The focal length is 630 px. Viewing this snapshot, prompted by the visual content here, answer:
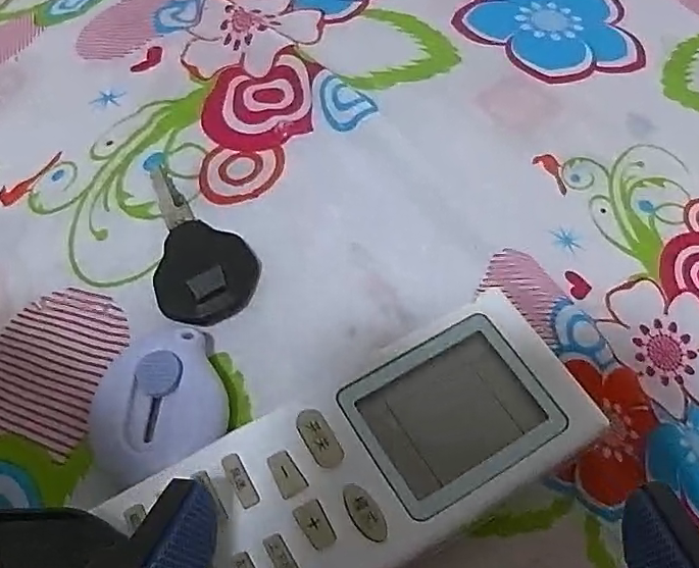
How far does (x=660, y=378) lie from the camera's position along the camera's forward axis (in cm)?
14.7

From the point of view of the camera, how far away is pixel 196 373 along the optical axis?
0.15 m

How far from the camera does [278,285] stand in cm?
17.8

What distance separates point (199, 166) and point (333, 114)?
0.05 m

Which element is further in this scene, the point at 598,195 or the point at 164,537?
the point at 598,195

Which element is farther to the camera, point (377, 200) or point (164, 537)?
point (377, 200)

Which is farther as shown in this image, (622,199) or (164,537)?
(622,199)

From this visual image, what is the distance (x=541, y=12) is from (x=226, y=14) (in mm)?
141

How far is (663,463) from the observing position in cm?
13.3

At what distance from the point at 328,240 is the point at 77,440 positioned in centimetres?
9.2

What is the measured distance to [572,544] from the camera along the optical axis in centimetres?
12.6

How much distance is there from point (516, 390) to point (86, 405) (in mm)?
115

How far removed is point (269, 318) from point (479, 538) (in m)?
0.08

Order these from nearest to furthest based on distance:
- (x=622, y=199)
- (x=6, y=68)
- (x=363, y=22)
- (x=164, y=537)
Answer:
(x=164, y=537) < (x=622, y=199) < (x=363, y=22) < (x=6, y=68)

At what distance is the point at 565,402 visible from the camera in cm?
12.9

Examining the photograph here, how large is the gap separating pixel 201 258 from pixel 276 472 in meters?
0.08

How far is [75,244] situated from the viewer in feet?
0.65

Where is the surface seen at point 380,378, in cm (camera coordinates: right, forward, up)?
(0.7, 13.7, -2.1)

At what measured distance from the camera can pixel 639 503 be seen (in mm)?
99

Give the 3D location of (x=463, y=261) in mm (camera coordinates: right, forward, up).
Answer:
(32, 175, 6)

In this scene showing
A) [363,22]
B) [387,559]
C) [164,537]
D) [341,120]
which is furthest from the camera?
[363,22]

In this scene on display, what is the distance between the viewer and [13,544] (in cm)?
11.9

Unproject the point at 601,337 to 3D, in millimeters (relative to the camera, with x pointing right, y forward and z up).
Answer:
(65, 153, -13)
